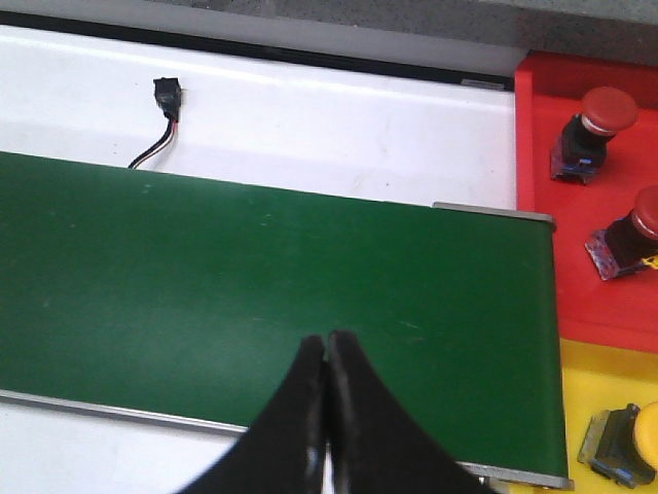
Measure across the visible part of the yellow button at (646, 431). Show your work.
Real span ≈ 2.7 cm
Edge pixels: (646, 407), (646, 461)
Apparent span = 461 − 407 = 54 px
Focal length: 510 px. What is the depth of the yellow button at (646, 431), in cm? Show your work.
Distance from the camera = focal length × real span ÷ apparent span = 510 × 2.7 ÷ 54 = 25.5 cm
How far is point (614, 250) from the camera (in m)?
0.36
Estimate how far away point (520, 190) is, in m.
0.38
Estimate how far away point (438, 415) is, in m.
0.27
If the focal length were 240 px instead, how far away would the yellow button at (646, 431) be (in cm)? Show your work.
Distance from the camera = focal length × real span ÷ apparent span = 240 × 2.7 ÷ 54 = 12.0 cm
